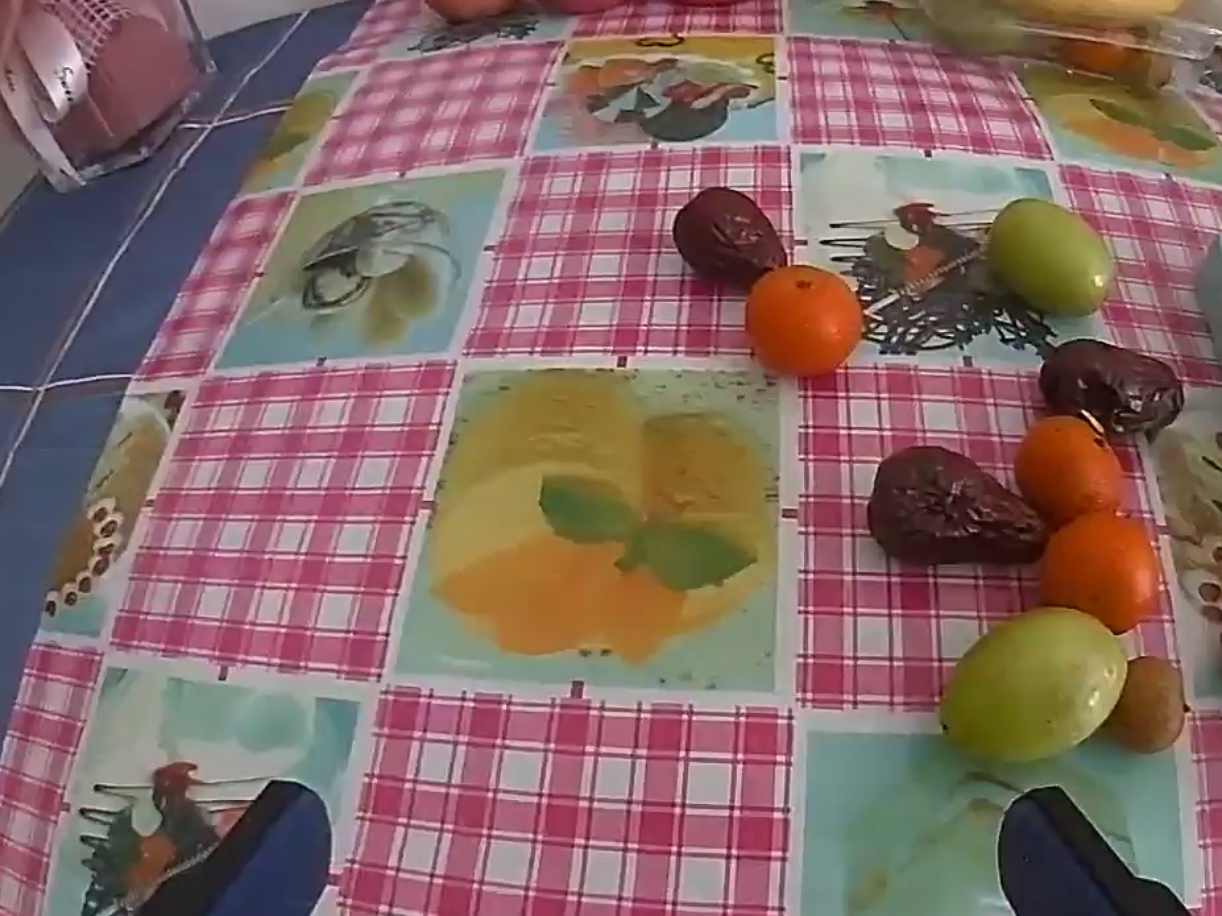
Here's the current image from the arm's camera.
What horizontal direction, left or right, takes the dark brown wrinkled fruit at (933, 506) to the dark wrinkled avocado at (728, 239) in this picture? Left
Is the dark wrinkled avocado farther from the camera or closer to it than the green fruit at (1036, 684)? Farther
Centring the green fruit at (1036, 684) horizontally in the frame: does it need to travel right or left? Left
Which vertical direction in the image is the dark wrinkled avocado from the dark brown wrinkled fruit at (933, 506)? Answer up or down. Up
width of the dark brown wrinkled fruit at (933, 506) more than 6 cm? Answer yes or no. No
